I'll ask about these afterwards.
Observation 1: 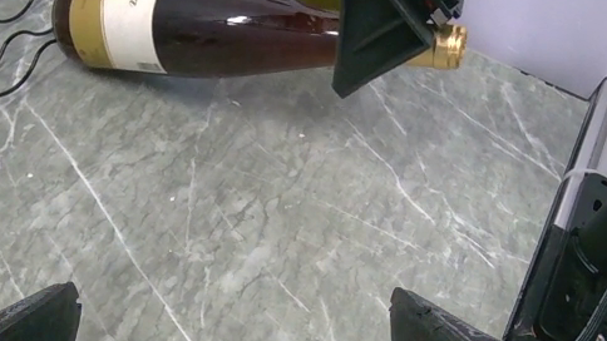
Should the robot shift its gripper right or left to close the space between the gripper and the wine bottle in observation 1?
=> left
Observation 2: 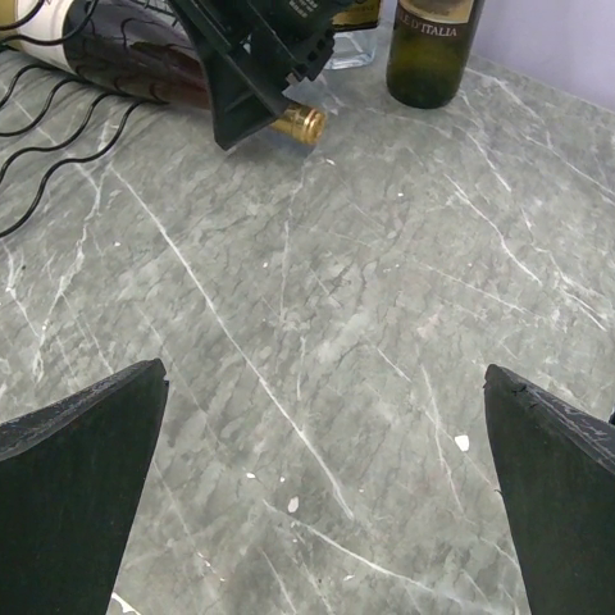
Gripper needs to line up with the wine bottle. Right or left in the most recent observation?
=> right
